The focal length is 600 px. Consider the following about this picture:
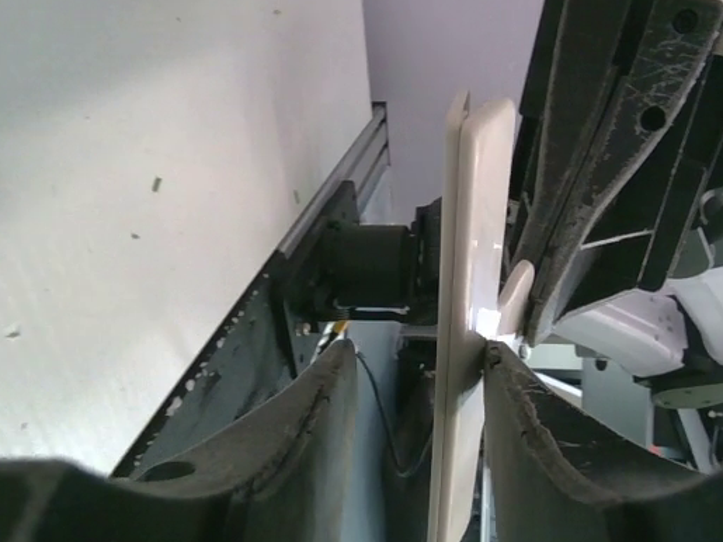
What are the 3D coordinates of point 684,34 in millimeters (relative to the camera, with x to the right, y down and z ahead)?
(101, -74, 180)

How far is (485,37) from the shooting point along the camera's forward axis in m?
0.650

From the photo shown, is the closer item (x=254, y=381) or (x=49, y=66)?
(x=49, y=66)

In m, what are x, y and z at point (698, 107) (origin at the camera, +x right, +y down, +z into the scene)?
(0.120, -0.058, 0.203)

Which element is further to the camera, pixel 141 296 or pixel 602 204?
pixel 141 296

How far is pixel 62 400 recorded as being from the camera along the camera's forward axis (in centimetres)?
20.3

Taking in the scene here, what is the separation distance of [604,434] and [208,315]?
23.9 centimetres

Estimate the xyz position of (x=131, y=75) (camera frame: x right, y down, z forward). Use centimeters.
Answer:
(-8.6, -7.4, 23.9)

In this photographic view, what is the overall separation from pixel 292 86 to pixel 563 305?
11.21 inches

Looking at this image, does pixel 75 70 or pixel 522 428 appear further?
pixel 75 70

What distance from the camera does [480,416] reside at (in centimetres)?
15.3

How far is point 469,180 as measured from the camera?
10.5 centimetres

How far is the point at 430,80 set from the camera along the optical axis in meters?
0.687

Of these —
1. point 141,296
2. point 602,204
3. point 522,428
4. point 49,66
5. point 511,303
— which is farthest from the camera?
point 141,296

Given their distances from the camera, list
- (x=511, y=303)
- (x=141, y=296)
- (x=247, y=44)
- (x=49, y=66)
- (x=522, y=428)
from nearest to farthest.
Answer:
(x=522, y=428) < (x=511, y=303) < (x=49, y=66) < (x=141, y=296) < (x=247, y=44)

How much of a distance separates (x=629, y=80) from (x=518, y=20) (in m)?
0.503

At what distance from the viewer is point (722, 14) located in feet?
0.576

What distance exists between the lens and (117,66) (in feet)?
0.755

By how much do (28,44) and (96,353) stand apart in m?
0.100

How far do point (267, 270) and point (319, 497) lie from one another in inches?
11.36

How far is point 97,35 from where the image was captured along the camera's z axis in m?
0.220

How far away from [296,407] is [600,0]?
0.170 m

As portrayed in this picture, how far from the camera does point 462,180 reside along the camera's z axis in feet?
0.344
